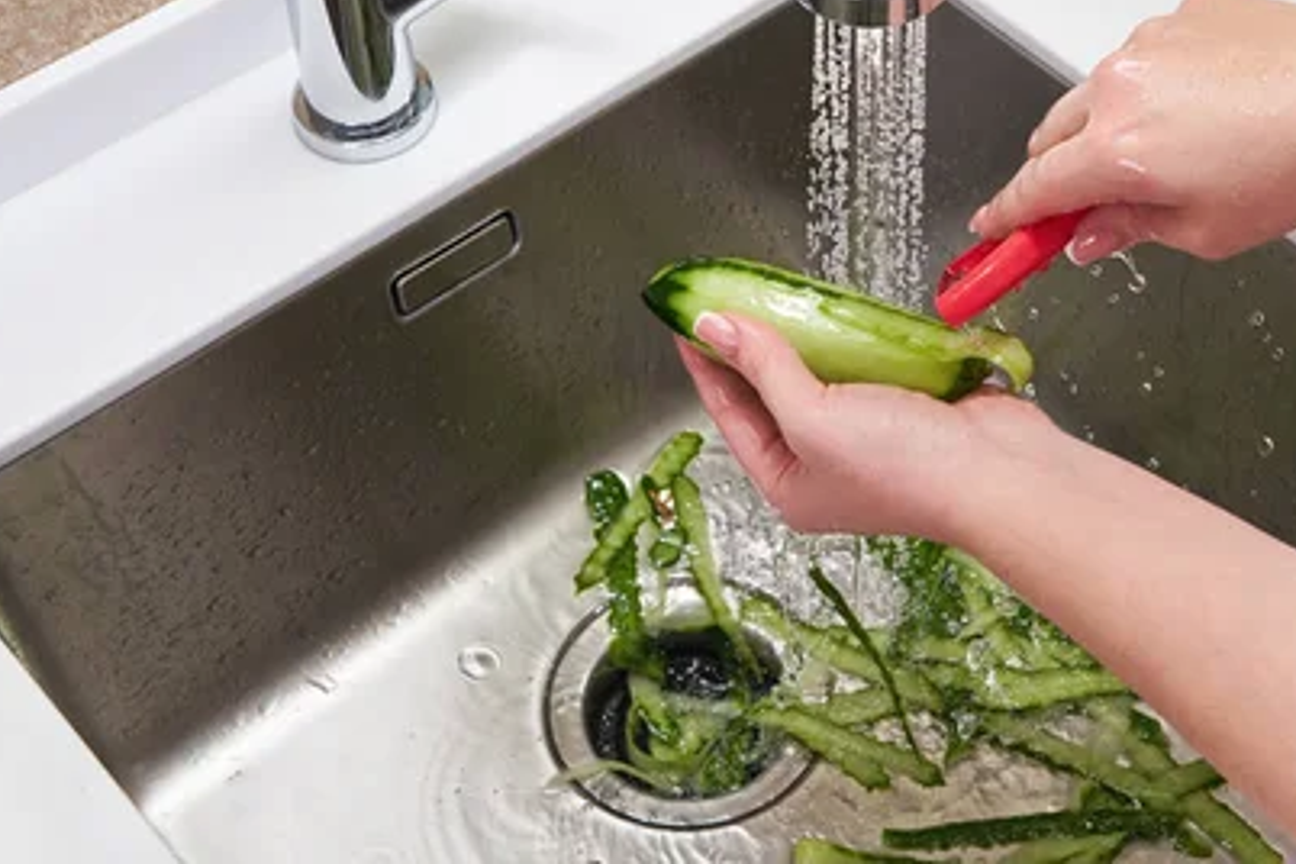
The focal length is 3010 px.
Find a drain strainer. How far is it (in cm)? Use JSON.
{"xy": [607, 710], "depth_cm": 126.3}
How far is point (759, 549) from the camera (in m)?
1.316
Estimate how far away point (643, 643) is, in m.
1.257
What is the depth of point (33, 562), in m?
1.138
